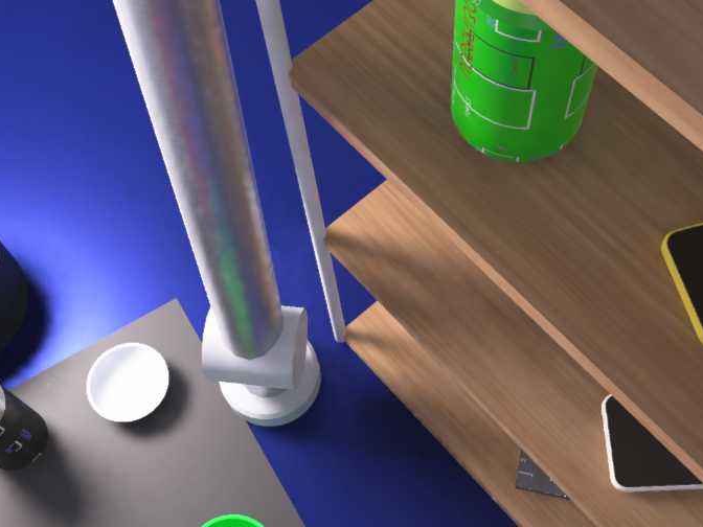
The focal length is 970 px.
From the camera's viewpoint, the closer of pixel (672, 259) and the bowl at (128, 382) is pixel (672, 259).
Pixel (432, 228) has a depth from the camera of 82.2 centimetres.
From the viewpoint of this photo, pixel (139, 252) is 111.5 centimetres away.
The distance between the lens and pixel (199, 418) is 102.7 centimetres.
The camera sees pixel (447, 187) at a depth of 56.8 centimetres.
